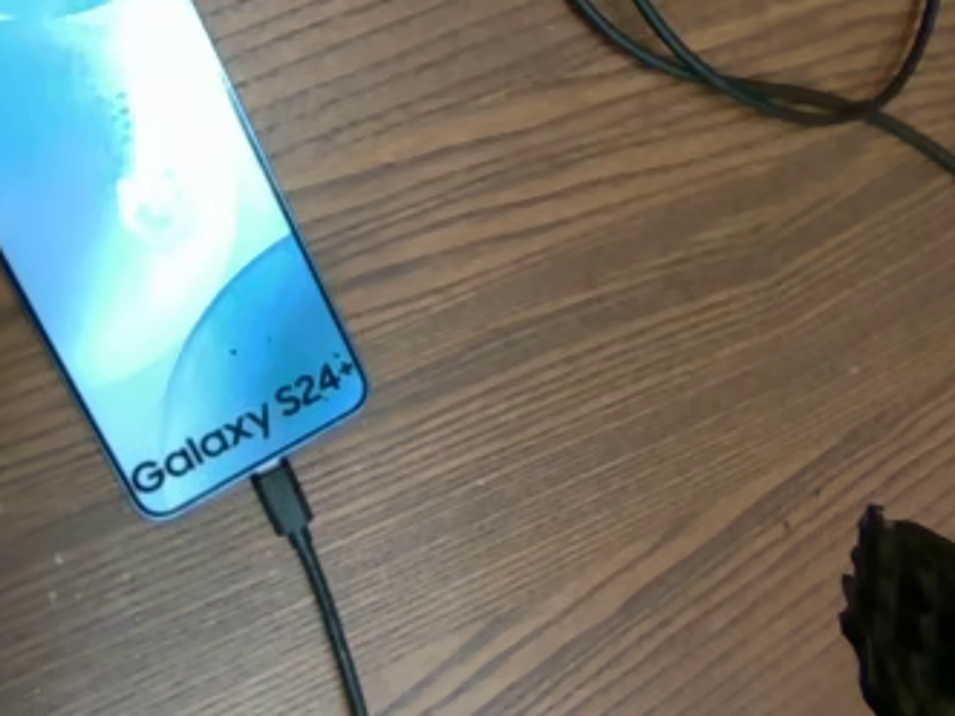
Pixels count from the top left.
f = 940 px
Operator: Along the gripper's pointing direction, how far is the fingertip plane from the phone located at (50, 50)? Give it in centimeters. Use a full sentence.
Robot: Depth-wise, along the approach, the phone lies in front of the fingers by 16.9 cm.
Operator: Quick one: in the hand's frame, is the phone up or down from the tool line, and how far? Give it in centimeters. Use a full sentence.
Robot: In the end effector frame, the vertical misalignment between the approach axis and the phone is 0.6 cm up.
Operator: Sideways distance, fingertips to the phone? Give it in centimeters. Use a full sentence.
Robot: In the left-right direction, the phone is displaced from the claw by 9.5 cm to the left.
